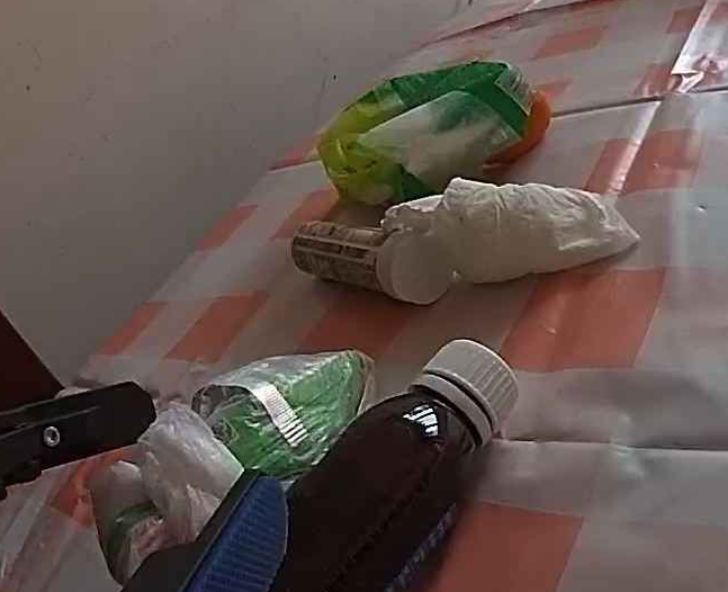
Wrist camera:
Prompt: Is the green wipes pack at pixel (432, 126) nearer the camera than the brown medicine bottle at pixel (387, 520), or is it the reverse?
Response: the brown medicine bottle

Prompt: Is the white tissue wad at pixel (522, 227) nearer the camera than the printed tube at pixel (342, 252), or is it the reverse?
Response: the white tissue wad

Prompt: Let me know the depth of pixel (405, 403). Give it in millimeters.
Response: about 209 mm

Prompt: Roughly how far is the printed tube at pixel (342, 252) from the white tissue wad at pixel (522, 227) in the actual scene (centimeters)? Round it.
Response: about 10 cm

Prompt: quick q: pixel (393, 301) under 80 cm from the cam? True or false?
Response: true

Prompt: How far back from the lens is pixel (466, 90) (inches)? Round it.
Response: about 14 in

